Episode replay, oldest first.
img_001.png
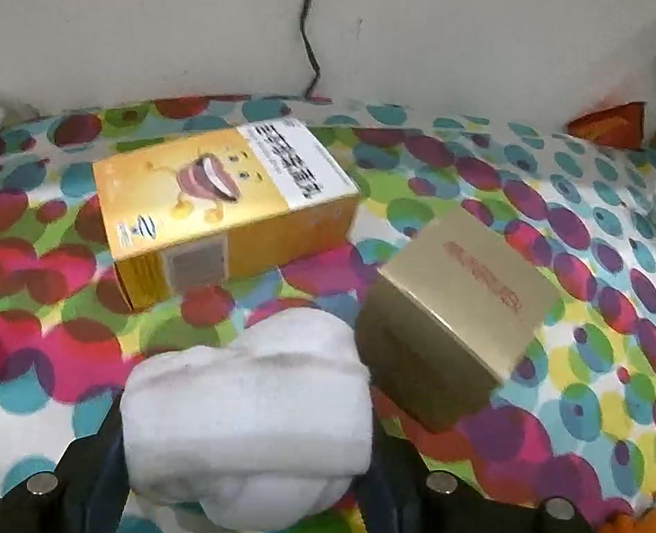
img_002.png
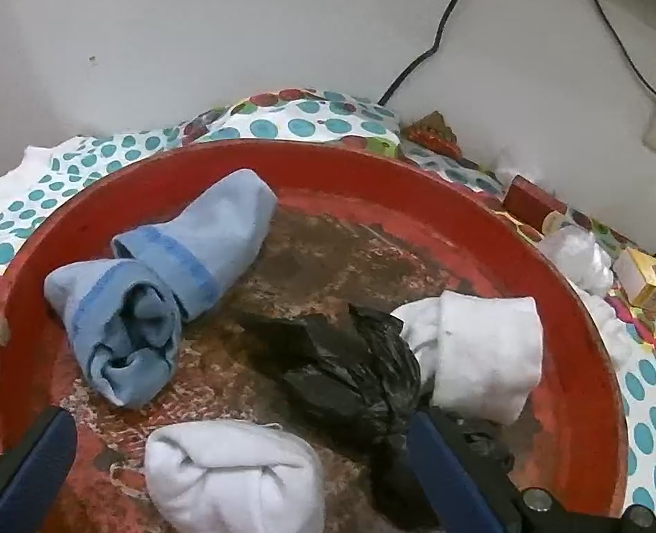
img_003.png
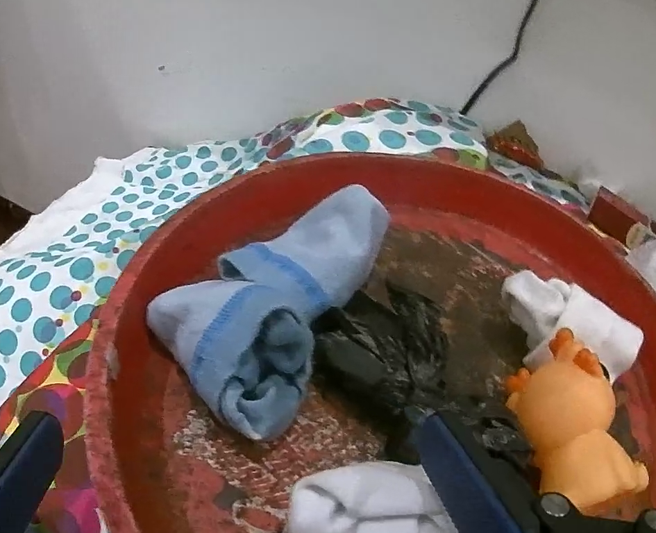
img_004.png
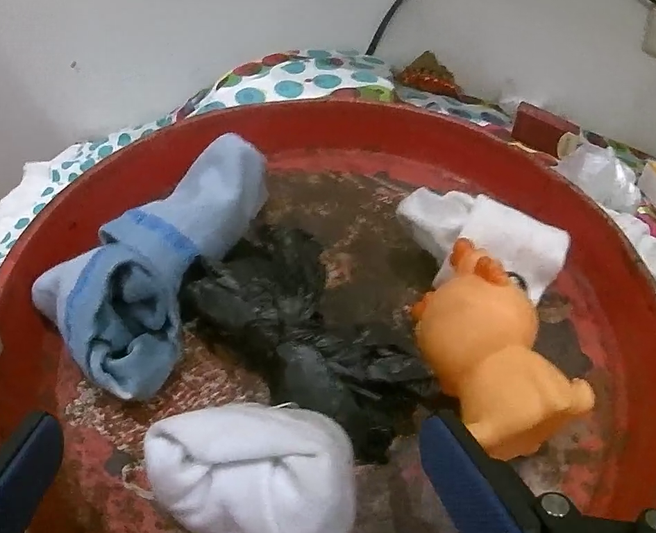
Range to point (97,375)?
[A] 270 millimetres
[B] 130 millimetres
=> [B]
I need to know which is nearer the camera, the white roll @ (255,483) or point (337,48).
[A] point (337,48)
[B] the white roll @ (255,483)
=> [B]
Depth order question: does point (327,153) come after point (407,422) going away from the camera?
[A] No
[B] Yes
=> [B]
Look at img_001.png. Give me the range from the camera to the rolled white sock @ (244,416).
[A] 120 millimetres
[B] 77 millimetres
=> [B]
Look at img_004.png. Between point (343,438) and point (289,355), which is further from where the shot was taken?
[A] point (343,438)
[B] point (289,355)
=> [B]
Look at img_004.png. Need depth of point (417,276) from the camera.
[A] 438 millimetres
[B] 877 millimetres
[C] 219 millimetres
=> [C]
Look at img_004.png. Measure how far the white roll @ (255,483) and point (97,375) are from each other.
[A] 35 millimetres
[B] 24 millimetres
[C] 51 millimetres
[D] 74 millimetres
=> [D]
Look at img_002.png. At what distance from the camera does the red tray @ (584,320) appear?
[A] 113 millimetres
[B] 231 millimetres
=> [B]
